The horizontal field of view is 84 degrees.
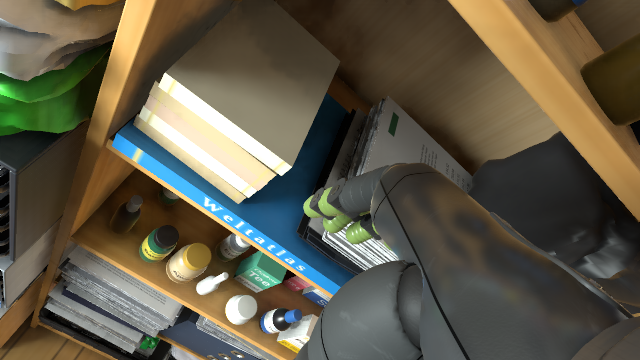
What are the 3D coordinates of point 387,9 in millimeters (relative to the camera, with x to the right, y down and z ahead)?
(101, -255, 531)

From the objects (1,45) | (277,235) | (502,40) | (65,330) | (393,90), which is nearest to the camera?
(502,40)

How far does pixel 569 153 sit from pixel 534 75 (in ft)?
0.953

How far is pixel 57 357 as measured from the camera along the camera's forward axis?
1298 mm

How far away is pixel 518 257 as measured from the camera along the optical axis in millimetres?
81

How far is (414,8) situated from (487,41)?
1.261 feet

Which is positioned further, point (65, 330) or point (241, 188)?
point (65, 330)

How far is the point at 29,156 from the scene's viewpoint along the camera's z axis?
299 millimetres

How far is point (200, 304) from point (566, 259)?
1.808ft

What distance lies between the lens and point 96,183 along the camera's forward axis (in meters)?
0.442

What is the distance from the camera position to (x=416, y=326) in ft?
0.296

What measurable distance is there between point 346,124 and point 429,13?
0.666ft

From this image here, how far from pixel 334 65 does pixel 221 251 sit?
411 mm

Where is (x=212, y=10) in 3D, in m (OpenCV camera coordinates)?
(-0.106, -0.167, 0.350)

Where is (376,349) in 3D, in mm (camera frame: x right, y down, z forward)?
(15, 45, 94)

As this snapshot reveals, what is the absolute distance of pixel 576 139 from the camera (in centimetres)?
20.6

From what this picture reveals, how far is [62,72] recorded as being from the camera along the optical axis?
0.929 feet

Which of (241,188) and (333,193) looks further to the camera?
(241,188)

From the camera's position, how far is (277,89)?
344 millimetres

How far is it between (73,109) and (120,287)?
16.52 inches

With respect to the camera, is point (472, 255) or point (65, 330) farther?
point (65, 330)

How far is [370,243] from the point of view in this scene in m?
0.364

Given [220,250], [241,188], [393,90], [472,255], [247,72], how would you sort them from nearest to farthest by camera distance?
[472,255], [247,72], [241,188], [393,90], [220,250]
